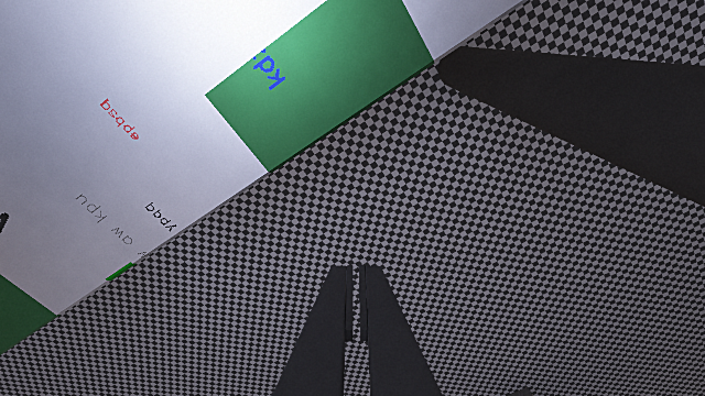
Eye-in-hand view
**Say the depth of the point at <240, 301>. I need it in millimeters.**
1071

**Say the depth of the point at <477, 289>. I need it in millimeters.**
1075

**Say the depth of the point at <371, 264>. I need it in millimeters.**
1025

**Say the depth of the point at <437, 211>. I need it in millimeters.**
956

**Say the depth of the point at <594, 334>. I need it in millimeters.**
1168

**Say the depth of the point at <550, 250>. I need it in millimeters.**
1019

